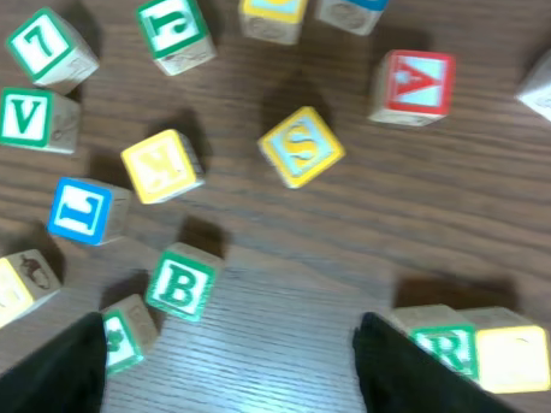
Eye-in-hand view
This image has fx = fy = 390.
Should a gripper that must stay clear of the yellow-topped cube located at (511, 341) avoid moving right from the green-lettered cube located at (39, 116), as seen by the camera?

Yes.

If the robot grabbed the green-lettered cube located at (39, 116) when it meant to grab the yellow-topped cube located at (511, 341), did it err to the right or left?

Left.

